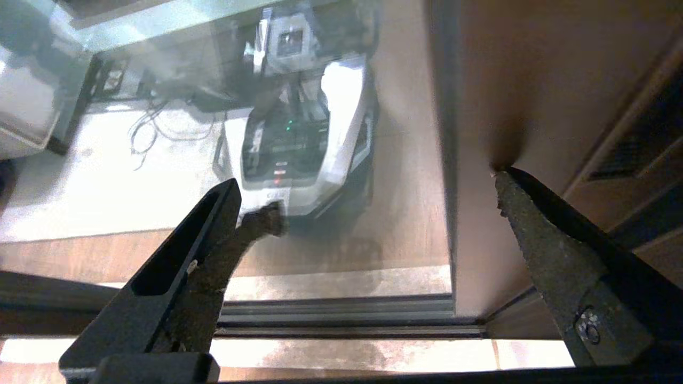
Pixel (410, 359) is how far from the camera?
1154 millimetres

